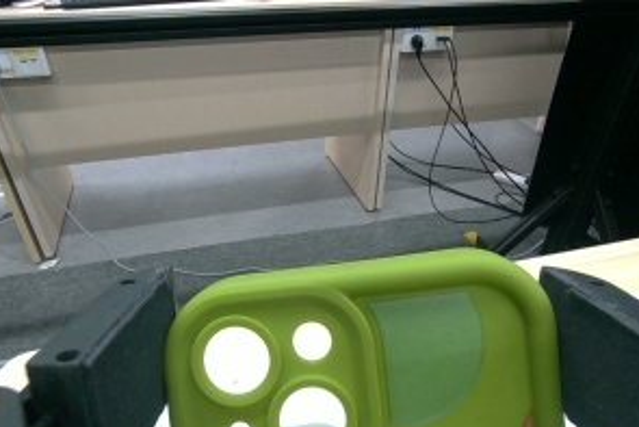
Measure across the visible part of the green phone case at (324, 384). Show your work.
Real span: about 7.4 cm
Edges: (167, 384), (557, 384)
Span in the image = 557 - 167 = 390 px
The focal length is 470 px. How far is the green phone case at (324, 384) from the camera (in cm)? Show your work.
Depth = focal length * real span / span in the image = 470 * 7.4 / 390 = 8.9 cm
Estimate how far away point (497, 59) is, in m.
1.580
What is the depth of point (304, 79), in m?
1.528
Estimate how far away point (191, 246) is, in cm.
168.0
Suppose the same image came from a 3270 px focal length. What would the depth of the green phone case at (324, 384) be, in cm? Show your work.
Depth = focal length * real span / span in the image = 3270 * 7.4 / 390 = 62.0 cm
